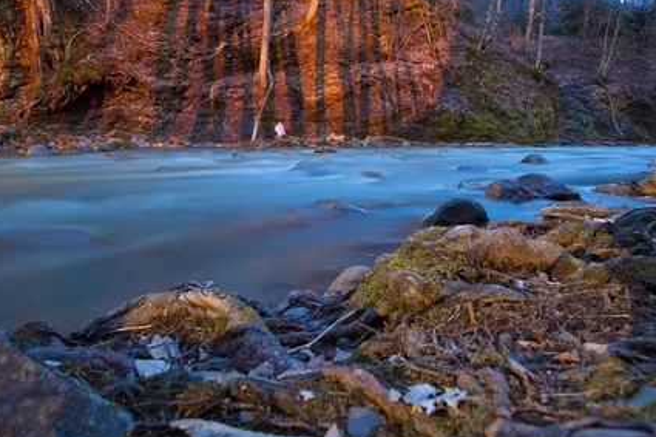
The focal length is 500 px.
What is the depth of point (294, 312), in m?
2.359
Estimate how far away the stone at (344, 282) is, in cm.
271.8
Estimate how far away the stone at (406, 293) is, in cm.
194.9
